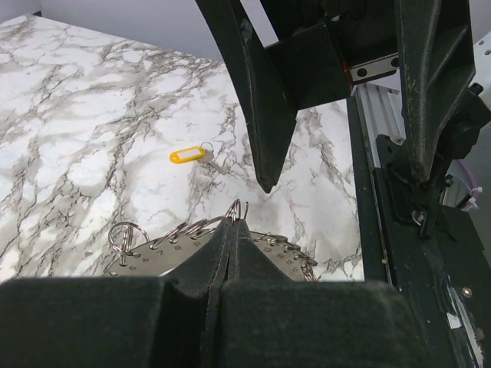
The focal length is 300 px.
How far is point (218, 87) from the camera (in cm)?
55.4
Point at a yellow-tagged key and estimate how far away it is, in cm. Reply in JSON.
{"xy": [192, 153], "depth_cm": 40.5}
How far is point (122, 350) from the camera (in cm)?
2.9
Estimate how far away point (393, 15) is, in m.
0.164
